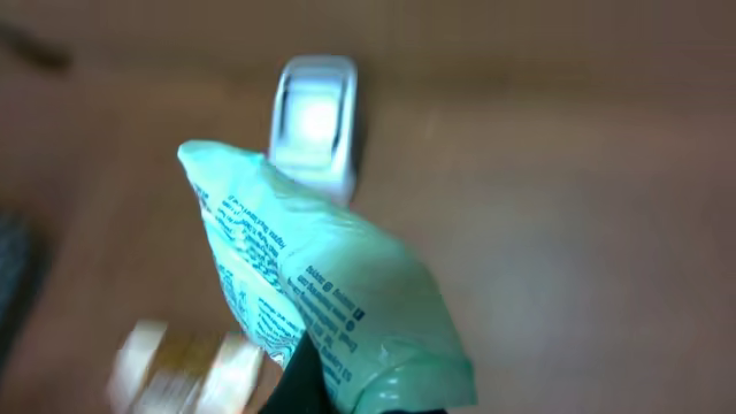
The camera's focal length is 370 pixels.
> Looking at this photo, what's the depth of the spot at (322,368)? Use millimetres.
Around 68 millimetres
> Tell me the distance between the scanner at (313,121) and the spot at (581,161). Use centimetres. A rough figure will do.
Around 29 centimetres
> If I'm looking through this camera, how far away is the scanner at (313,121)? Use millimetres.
Around 394 millimetres
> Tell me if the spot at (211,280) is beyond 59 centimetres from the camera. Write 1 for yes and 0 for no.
0
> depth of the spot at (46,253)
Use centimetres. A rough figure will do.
Around 51 centimetres
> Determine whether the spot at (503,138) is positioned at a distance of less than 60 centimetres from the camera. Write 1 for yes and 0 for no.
1
